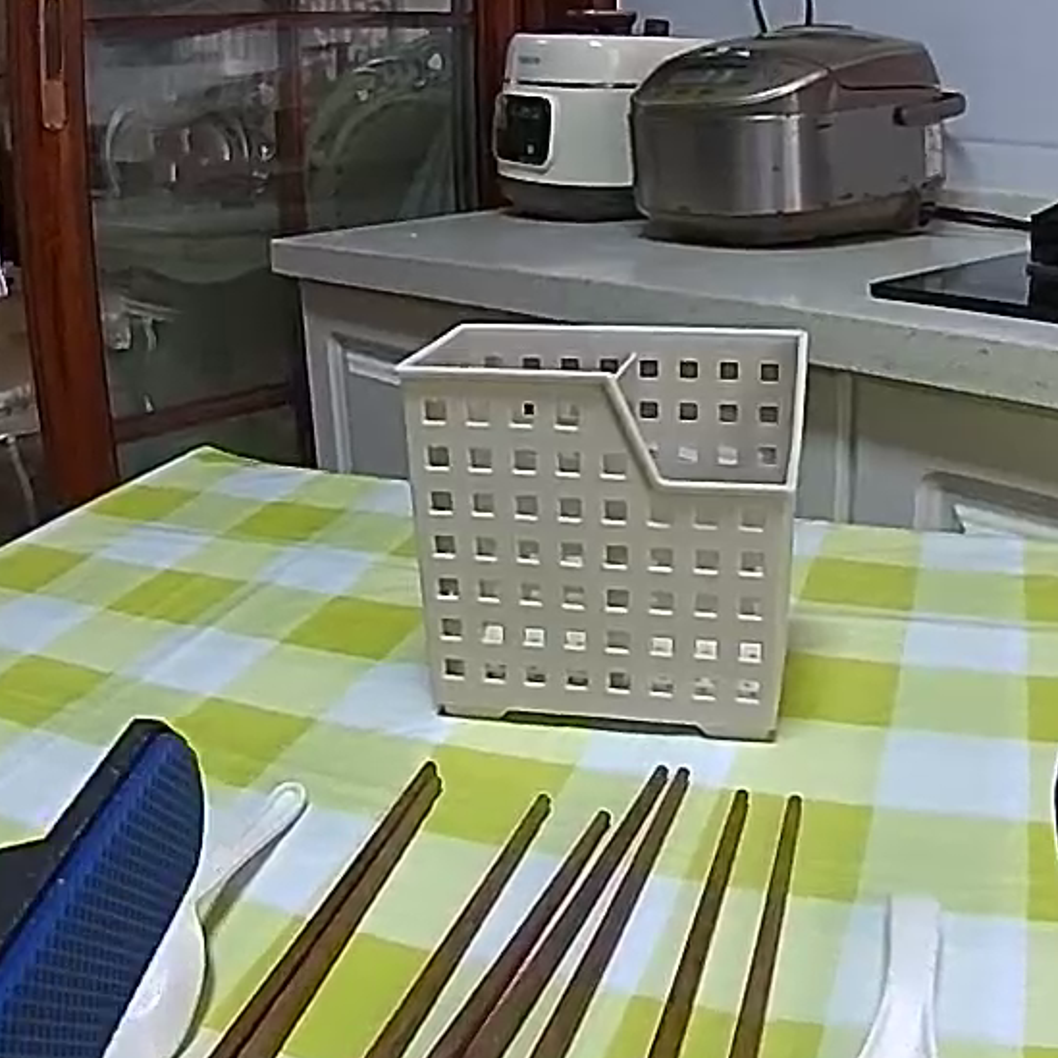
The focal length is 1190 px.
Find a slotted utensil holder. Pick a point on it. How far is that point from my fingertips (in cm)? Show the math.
Where the fingertips would meet: at (641, 747), depth ≈ 12.9 cm
Slotted utensil holder: at (606, 538), depth ≈ 44.1 cm
Forward = object depth − fingertip depth = 44.1 − 12.9 = 31.2 cm
Right of the fingertips ≈ -1.1 cm
Down from the fingertips ≈ 0.8 cm
Distance = √(forward² + right² + down²) = √(31.2² + (-1.1)² + 0.8²) = 31.2 cm
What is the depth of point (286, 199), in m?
1.548
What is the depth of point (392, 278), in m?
1.199
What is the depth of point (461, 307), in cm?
113.3
